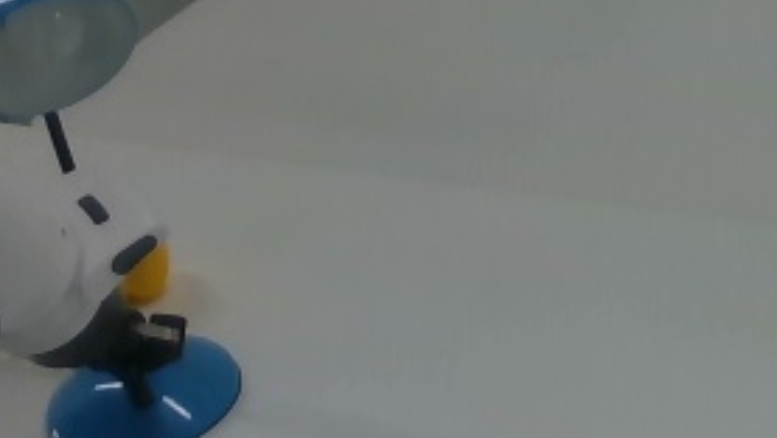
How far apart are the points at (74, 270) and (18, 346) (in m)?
0.061
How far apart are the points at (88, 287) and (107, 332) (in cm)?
7.1
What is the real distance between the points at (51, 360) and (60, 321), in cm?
6.9
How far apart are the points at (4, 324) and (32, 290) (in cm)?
2.9
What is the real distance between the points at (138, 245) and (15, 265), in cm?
10.6
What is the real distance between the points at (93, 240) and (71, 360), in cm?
9.6
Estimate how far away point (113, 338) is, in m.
1.088
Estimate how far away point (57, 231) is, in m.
0.987
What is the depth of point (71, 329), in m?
1.026
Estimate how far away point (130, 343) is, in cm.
111.4
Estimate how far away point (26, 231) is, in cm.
93.6
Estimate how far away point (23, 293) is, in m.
0.966
